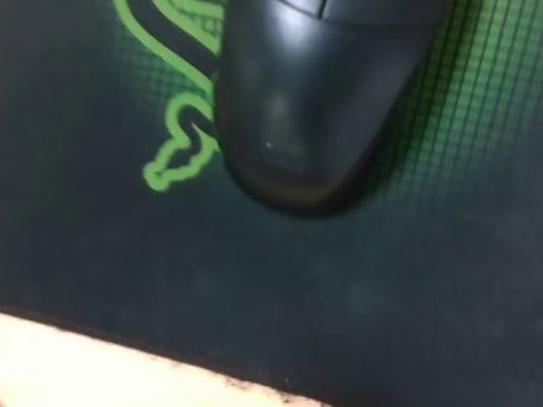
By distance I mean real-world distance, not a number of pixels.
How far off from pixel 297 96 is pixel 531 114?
72 mm

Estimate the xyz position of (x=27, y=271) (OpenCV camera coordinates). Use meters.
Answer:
(-0.081, 0.023, 0.249)

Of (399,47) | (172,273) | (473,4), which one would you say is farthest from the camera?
(172,273)

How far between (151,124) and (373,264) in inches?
3.17

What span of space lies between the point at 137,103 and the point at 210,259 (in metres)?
0.054

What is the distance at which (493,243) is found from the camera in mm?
224

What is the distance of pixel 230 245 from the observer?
235mm

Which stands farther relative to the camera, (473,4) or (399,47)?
(473,4)

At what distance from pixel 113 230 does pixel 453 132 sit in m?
0.109

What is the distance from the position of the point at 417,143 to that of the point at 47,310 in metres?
0.131

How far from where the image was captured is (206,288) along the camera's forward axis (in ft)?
0.783

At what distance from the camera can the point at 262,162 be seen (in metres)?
0.201

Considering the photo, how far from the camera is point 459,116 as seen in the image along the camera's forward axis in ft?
0.721

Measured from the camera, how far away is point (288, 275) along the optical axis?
9.21 inches

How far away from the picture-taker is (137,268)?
241mm

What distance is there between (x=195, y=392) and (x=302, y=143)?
0.097m

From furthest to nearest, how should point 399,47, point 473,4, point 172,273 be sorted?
point 172,273 > point 473,4 > point 399,47

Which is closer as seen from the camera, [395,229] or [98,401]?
[395,229]

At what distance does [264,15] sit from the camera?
187 mm

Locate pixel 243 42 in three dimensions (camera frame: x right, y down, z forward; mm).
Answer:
(-7, -41, 192)

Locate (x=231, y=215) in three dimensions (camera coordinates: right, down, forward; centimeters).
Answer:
(-1.2, 0.4, 23.4)

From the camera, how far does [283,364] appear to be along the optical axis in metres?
0.239
